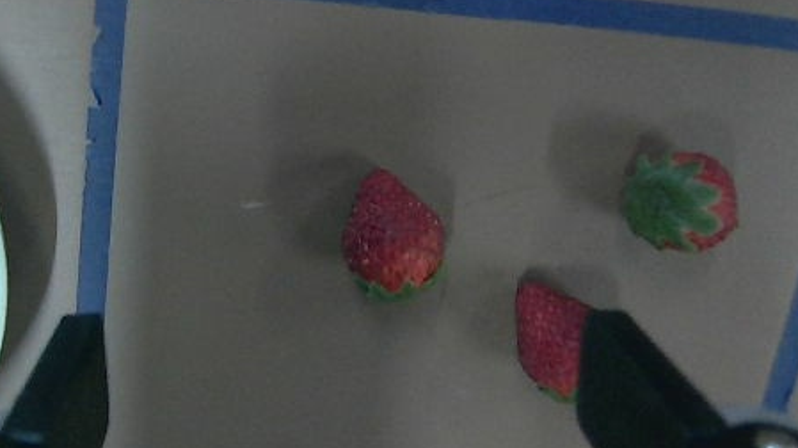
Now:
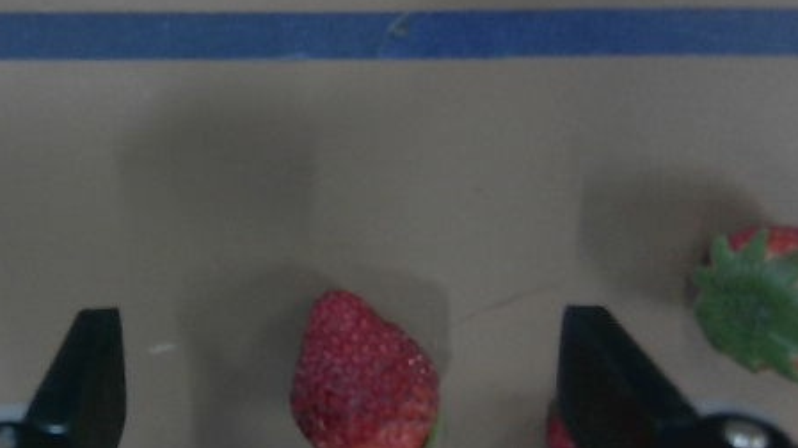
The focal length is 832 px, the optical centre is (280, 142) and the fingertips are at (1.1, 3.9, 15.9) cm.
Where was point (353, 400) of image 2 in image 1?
[389, 231]
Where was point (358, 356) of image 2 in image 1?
[393, 206]
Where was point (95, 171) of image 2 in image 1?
[226, 70]
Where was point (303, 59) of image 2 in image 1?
[375, 6]
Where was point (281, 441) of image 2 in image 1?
[330, 274]
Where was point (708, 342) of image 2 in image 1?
[630, 229]
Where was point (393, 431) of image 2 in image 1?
[413, 255]
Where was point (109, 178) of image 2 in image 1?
[235, 76]
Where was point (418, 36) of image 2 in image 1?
out of view
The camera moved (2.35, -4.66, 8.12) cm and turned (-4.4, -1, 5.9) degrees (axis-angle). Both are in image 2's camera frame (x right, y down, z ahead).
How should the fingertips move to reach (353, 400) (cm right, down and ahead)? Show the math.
In image 1: (389, 231)
Lens distortion: small
With the camera's turn undone = (389, 231) rotated by (4.4, 1, -5.9) degrees = (409, 155)
Shift in y = 155 − 400 = -245 px
Pixels from centre = 155 − 142 = 13 px
Depth = (focal length × move down − pixels from centre × move ahead) / shift = (832 × (-4.66) − 13 × 8.12) / (-245) = (-3877.12 − 105.56) / (-245) = -3982.68 / (-245) = 16.3 cm
Right of the camera = (x − centre x) × depth / focal length = (353 − 280) × 16.3 / 832 = 1.4 cm
Down from the camera = (y − centre y) × depth / focal length = (400 − 142) × 16.3 / 832 = 5.1 cm
From the fingertips = (right, down, depth) − fingertips = (1.4, 5.1, 16.3) − (1.1, 3.9, 15.9) = (0.3, 1.2, 0.4) cm
Between the fingers? maybe
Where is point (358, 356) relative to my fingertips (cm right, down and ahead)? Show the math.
In image 1: (393, 206)
Lens distortion: small
With the camera's turn undone = (393, 206) rotated by (4.4, 1, -5.9) degrees = (410, 129)
Shift in y = 129 − 356 = -227 px
Pixels from centre = 129 − 142 = -13 px
Depth = (focal length × move down − pixels from centre × move ahead) / shift = (832 × (-4.66) − (-13) × 8.12) / (-227) = (-3877.12 − (-105.56)) / (-227) = -3771.56 / (-227) = 16.6 cm
Right of the camera = (x − centre x) × depth / focal length = (358 − 280) × 16.6 / 832 = 1.6 cm
Down from the camera = (y − centre y) × depth / focal length = (356 − 142) × 16.6 / 832 = 4.3 cm
From the fingertips = (right, down, depth) − fingertips = (1.6, 4.3, 16.6) − (1.1, 3.9, 15.9) = (0.5, 0.4, 0.7) cm
Between the fingers? maybe
